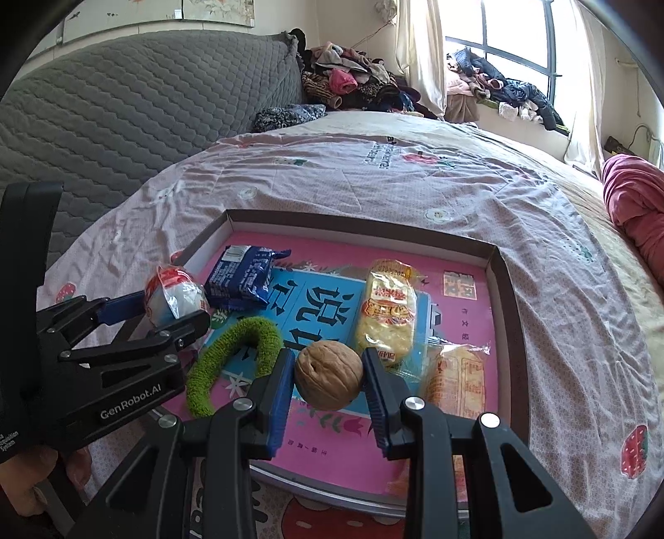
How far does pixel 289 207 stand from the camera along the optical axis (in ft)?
1.01

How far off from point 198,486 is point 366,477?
9.7 centimetres

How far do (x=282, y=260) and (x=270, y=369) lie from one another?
5.13 inches

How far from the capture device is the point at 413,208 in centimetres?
29.6

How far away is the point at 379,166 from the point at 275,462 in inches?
17.86

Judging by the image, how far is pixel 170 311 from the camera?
0.15m

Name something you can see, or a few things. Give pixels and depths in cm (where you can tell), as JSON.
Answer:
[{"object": "walnut", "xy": [329, 375], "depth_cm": 10.3}, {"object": "blue-and-pink printed sheet", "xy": [316, 299], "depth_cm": 21.3}, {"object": "green fuzzy ring", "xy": [237, 353]}, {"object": "grey quilted headboard", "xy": [137, 116]}, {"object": "blue packet", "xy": [245, 280], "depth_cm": 20.2}, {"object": "yellow cracker packet", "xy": [388, 315], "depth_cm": 16.6}]

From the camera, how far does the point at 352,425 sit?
0.14 m

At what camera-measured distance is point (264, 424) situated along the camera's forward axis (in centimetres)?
6.7

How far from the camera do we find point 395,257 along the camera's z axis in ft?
0.80

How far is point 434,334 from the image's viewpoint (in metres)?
0.18

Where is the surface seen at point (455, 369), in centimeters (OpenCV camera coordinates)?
(7.3, 4.6, 13.0)

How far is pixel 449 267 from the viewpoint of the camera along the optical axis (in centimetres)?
22.8

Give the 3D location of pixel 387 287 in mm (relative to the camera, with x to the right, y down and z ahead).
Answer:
(43, -2, 184)

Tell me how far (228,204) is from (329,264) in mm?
207

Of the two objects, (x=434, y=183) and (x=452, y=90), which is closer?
(x=434, y=183)

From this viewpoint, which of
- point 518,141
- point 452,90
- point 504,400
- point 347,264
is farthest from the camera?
point 518,141

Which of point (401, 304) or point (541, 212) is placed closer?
point (401, 304)
